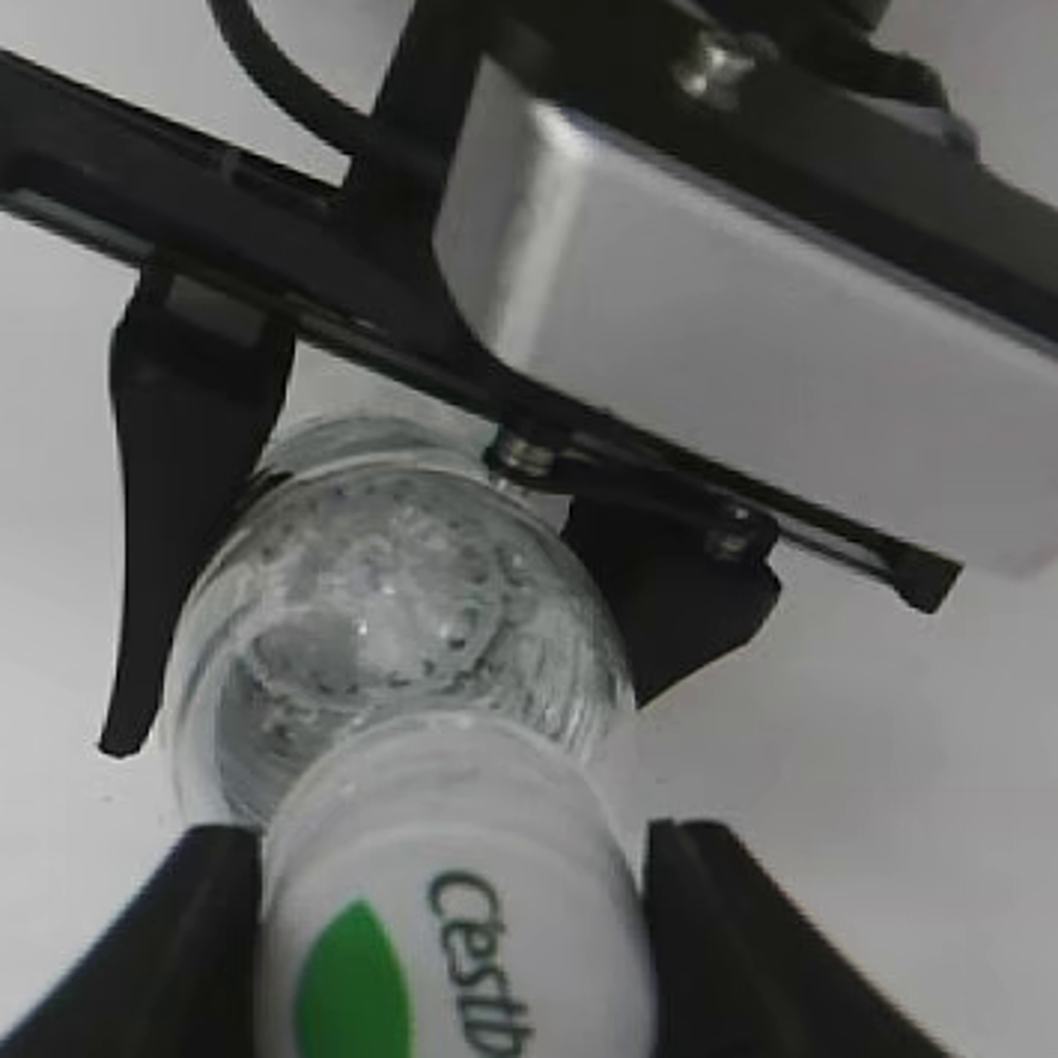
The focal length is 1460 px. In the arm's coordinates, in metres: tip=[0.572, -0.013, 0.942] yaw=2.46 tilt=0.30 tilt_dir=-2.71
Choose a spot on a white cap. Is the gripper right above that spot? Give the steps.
White cap: at (454, 984)
Spot straight below the gripper: (458, 937)
Gap right in the picture: about -0.003 m
Gap up in the picture: about 0.002 m
Picture right, in the arm's axes = (cos(yaw), sin(yaw)) = (cos(2.46), sin(2.46)) = (-0.777, 0.630)
Picture up, in the arm's axes = (-sin(yaw), cos(yaw)) = (-0.630, -0.777)
Move = gap right * picture right + gap up * picture up = -0.003 * (-0.777, 0.630) + 0.002 * (-0.630, -0.777) = (0.001, -0.003) m
New position = tip + move = (0.572, -0.013) + (0.001, -0.003) = (0.573, -0.016) m
Distance to move = sqrt(0.001^2 + (-0.003)^2) = 0.003 m
Lined up (within 0.02 m)? 0.003 < 0.02, so yes
